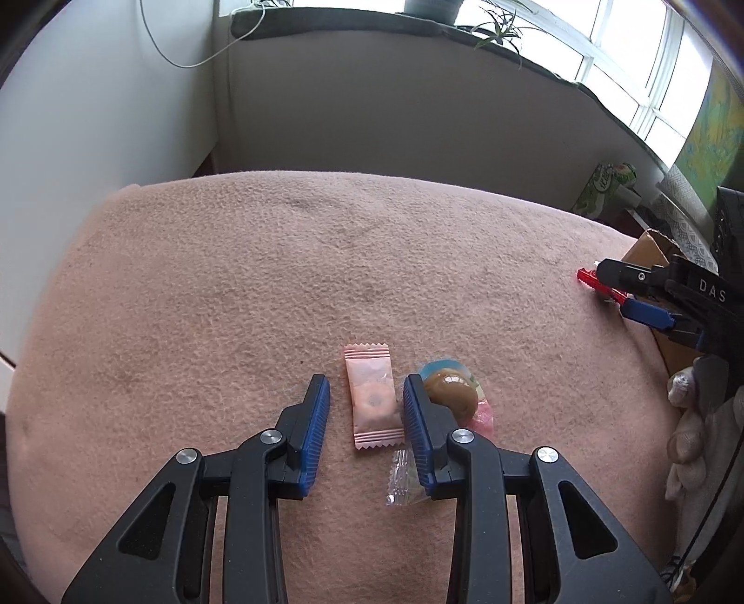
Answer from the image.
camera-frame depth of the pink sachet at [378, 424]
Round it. 12 cm
